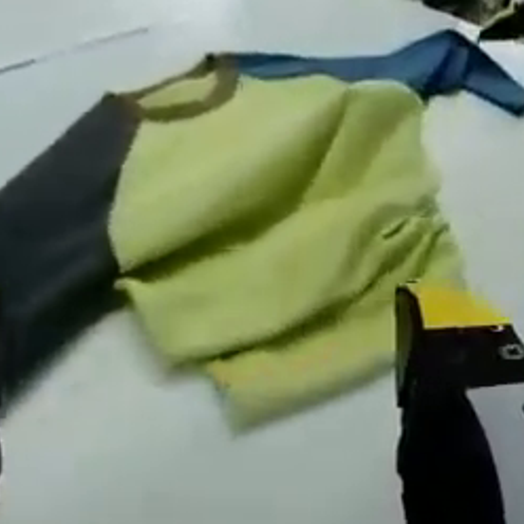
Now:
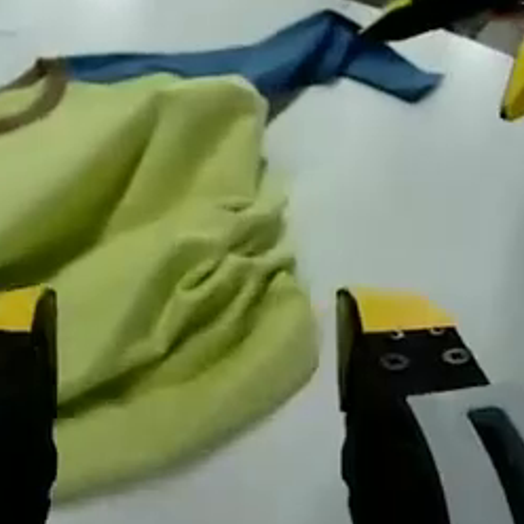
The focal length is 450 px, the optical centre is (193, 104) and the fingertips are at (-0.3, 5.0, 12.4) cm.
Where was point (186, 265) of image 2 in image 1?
[382, 222]
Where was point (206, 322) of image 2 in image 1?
[395, 266]
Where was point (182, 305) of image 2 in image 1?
[380, 251]
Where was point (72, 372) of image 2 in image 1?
[303, 301]
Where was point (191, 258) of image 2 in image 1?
[386, 217]
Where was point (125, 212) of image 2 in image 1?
[319, 184]
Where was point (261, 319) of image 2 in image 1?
[430, 266]
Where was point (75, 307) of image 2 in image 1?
[291, 254]
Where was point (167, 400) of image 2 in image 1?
[365, 326]
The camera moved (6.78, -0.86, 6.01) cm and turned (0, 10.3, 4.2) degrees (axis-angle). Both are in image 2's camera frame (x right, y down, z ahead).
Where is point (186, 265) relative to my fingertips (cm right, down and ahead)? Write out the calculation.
In image 1: (382, 222)
Lens distortion: too large to triangulate
Depth: about 17.1 cm
Right of the camera: about -0.3 cm
Down from the camera: about 6.4 cm
From the fingertips = (right, down, depth) - fingertips = (-0.3, 6.4, 17.1) - (-0.3, 5.0, 12.4) = (0.0, 1.4, 4.7) cm
Between the fingers? no
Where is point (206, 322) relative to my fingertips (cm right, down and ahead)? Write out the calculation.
In image 1: (395, 266)
Lens distortion: too large to triangulate
Depth: about 16.5 cm
Right of the camera: about 0.5 cm
Down from the camera: about 8.7 cm
From the fingertips = (right, down, depth) - fingertips = (0.5, 8.7, 16.5) - (-0.3, 5.0, 12.4) = (0.8, 3.7, 4.1) cm
Between the fingers? no
